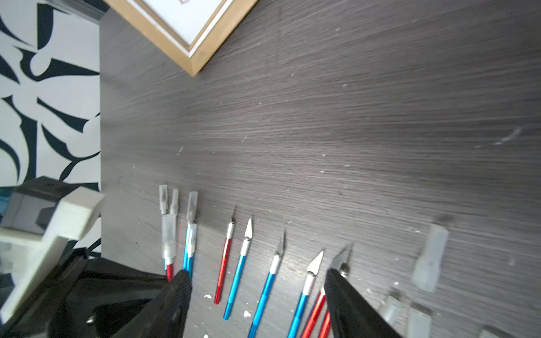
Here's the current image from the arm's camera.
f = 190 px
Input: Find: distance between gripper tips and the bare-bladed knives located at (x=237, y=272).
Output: Around 16.1 centimeters, I'd say.
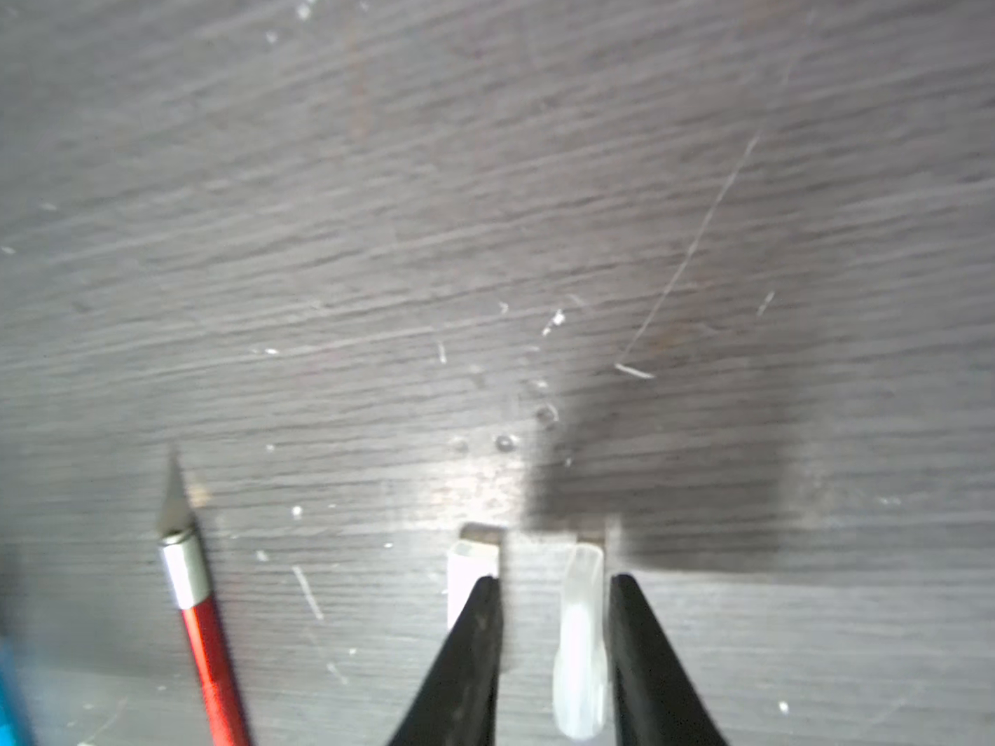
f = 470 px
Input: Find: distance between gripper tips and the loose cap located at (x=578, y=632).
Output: Around 2.2 centimeters, I'd say.
